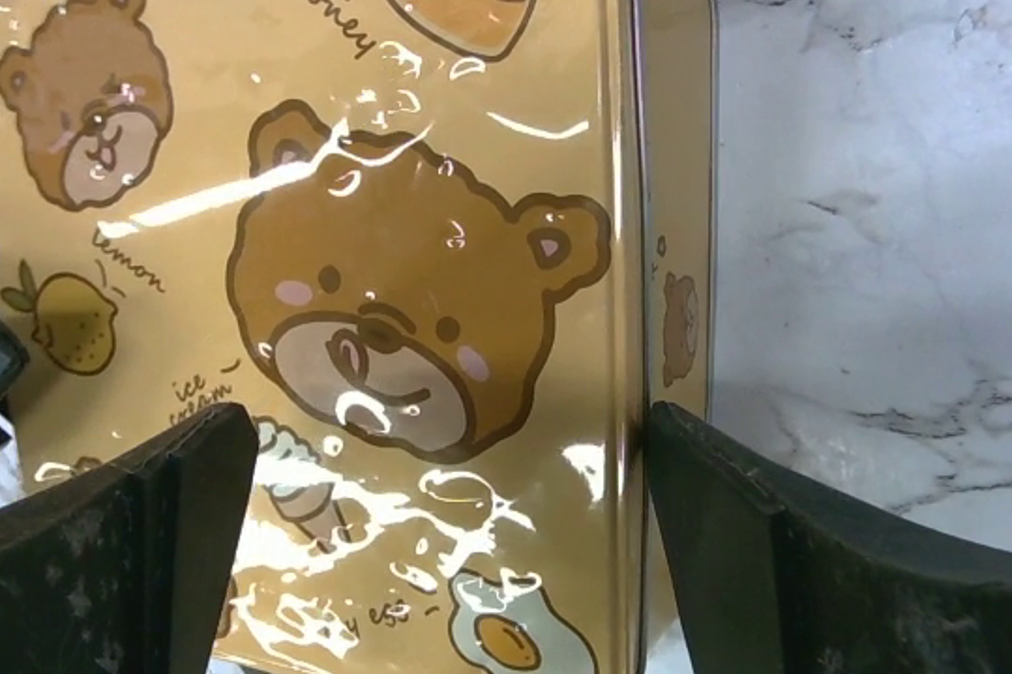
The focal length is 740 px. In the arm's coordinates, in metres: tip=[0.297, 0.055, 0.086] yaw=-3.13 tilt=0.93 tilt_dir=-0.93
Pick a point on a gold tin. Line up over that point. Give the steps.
Gold tin: pixel (310, 167)
Going straight down, the gripper lands at: (463, 412)
Error right in the image: about -0.032 m
Error up in the image: about 0.050 m
Image right, in the arm's axes = (cos(yaw), sin(yaw)) = (cos(-3.13), sin(-3.13)) = (-1.000, -0.012)
Image up, in the arm's axes = (-sin(yaw), cos(yaw)) = (0.012, -1.000)
Move = error right * image right + error up * image up = -0.032 * (-1.000, -0.012) + 0.050 * (0.012, -1.000) = (0.033, -0.050) m
New position = tip + move = (0.297, 0.055) + (0.033, -0.050) = (0.330, 0.005) m
Length of the move = sqrt(0.033^2 + (-0.050)^2) = 0.060 m
Lined up already (within 0.02 m)? 0.060 >= 0.02, so no
